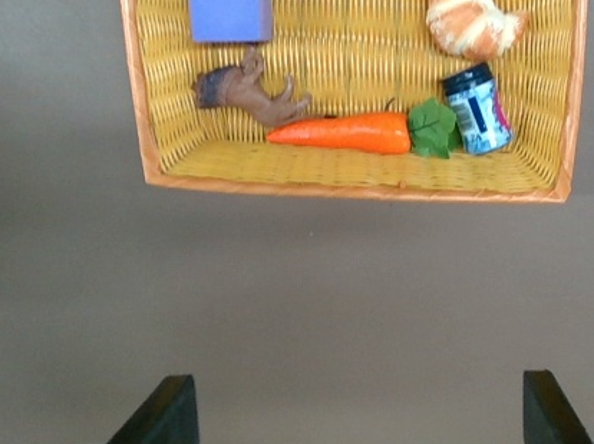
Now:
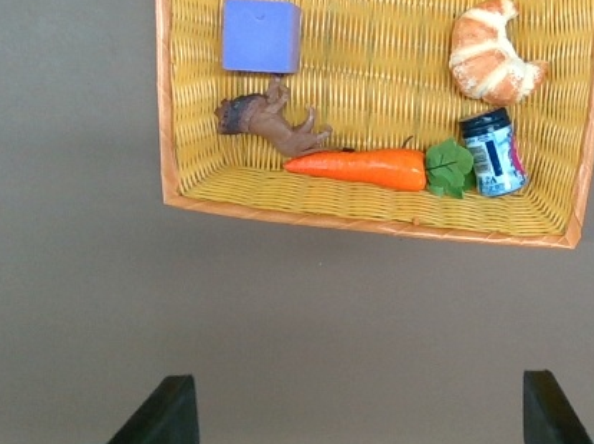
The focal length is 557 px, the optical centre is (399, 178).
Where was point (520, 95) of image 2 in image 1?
[501, 48]
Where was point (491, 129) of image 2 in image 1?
[473, 85]
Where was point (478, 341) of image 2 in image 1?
[475, 301]
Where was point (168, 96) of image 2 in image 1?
[140, 73]
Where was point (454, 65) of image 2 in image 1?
[430, 21]
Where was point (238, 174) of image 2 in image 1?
[221, 148]
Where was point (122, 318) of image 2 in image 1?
[119, 300]
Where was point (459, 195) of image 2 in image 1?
[446, 155]
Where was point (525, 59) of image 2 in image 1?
[505, 10]
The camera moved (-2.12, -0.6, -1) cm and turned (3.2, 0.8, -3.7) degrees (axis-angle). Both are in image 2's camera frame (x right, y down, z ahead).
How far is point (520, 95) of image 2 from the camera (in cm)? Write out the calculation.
Match in image 1: (501, 48)
Lens distortion: small
With the camera's turn undone = (501, 48) rotated by (-3.2, -0.8, 3.7) degrees = (499, 87)
Disparity in x = 499 - 520 = -21 px
Pixels from centre = 499 - 399 = 100 px
Depth = (focal length × move right - pixels from centre × move ahead) / disparity = (557 × (-2.12) - 100 × (-1)) / (-21) = (-1180.84 - (-100)) / (-21) = -1080.84 / (-21) = 51.5 cm
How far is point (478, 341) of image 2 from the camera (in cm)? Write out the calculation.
Match in image 1: (475, 301)
Lens distortion: small
With the camera's turn undone = (475, 301) rotated by (-3.2, -0.8, 3.7) degrees = (459, 338)
Disparity in x = 459 - 478 = -19 px
Pixels from centre = 459 - 399 = 60 px
Depth = (focal length × move right - pixels from centre × move ahead) / disparity = (557 × (-2.12) - 60 × (-1)) / (-19) = (-1180.84 - (-60)) / (-19) = -1120.84 / (-19) = 59.0 cm
